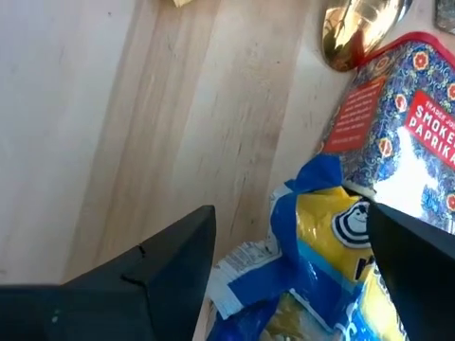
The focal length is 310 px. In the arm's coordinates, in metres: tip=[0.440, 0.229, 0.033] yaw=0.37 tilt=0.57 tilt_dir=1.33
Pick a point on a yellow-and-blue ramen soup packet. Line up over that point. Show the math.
Yellow-and-blue ramen soup packet: pixel (333, 238)
Where the gripper would land: (300, 221)
Error right in the picture: about 0.010 m
Error up in the picture: about -0.006 m
Picture right, in the arm's axes = (cos(yaw), sin(yaw)) = (cos(0.37), sin(0.37)) = (0.932, 0.362)
Picture up, in the arm's axes = (-sin(yaw), cos(yaw)) = (-0.362, 0.932)
Move = error right * picture right + error up * picture up = 0.010 * (0.932, 0.362) + (-0.006) * (-0.362, 0.932) = (0.011, -0.002) m
New position = tip + move = (0.440, 0.229) + (0.011, -0.002) = (0.451, 0.227) m
Distance to move = sqrt(0.011^2 + (-0.002)^2) = 0.011 m
Already lined up (within 0.02 m)? 0.011 < 0.02, so yes
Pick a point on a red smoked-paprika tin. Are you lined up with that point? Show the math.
Red smoked-paprika tin: pixel (413, 124)
Where the gripper would land: (300, 221)
Error right in the picture: about 0.052 m
Error up in the picture: about 0.039 m
Picture right, in the arm's axes = (cos(yaw), sin(yaw)) = (cos(0.37), sin(0.37)) = (0.932, 0.362)
Picture up, in the arm's axes = (-sin(yaw), cos(yaw)) = (-0.362, 0.932)
Move = error right * picture right + error up * picture up = 0.052 * (0.932, 0.362) + 0.039 * (-0.362, 0.932) = (0.034, 0.055) m
New position = tip + move = (0.440, 0.229) + (0.034, 0.055) = (0.474, 0.284) m
Distance to move = sqrt(0.034^2 + 0.055^2) = 0.065 m
Lined up (within 0.02 m)? 0.065 >= 0.02, so no
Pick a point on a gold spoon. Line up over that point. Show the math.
Gold spoon: pixel (356, 24)
Where the gripper would land: (300, 221)
Error right in the picture: about 0.047 m
Error up in the picture: about 0.099 m
Picture right, in the arm's axes = (cos(yaw), sin(yaw)) = (cos(0.37), sin(0.37)) = (0.932, 0.362)
Picture up, in the arm's axes = (-sin(yaw), cos(yaw)) = (-0.362, 0.932)
Move = error right * picture right + error up * picture up = 0.047 * (0.932, 0.362) + 0.099 * (-0.362, 0.932) = (0.008, 0.109) m
New position = tip + move = (0.440, 0.229) + (0.008, 0.109) = (0.448, 0.338) m
Distance to move = sqrt(0.008^2 + 0.109^2) = 0.109 m
Already lined up (within 0.02 m)? 0.109 >= 0.02, so no
